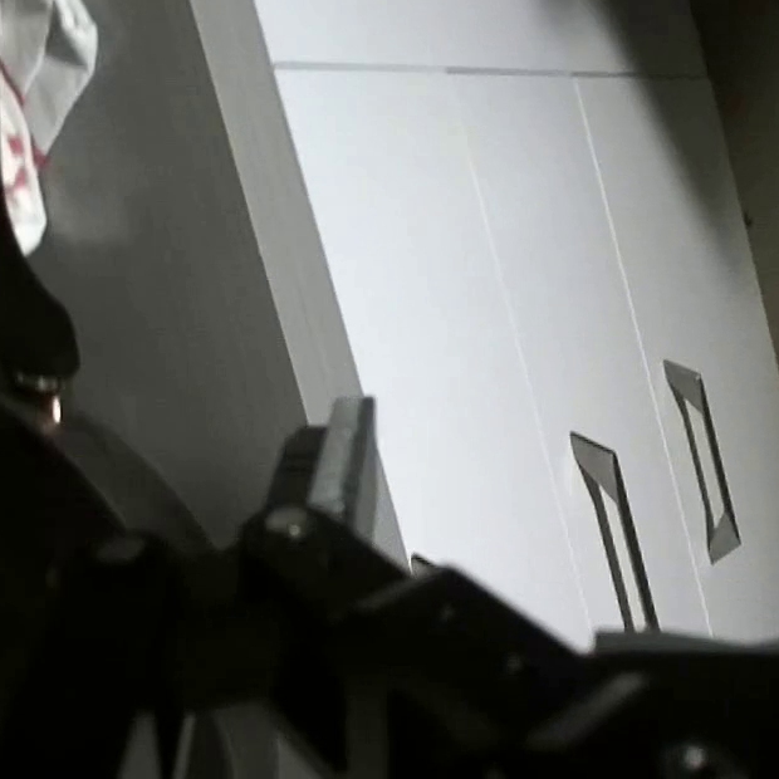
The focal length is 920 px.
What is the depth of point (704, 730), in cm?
7.8
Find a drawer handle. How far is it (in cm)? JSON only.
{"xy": [684, 378], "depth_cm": 86.2}
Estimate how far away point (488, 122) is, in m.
0.704
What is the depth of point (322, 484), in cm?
12.7
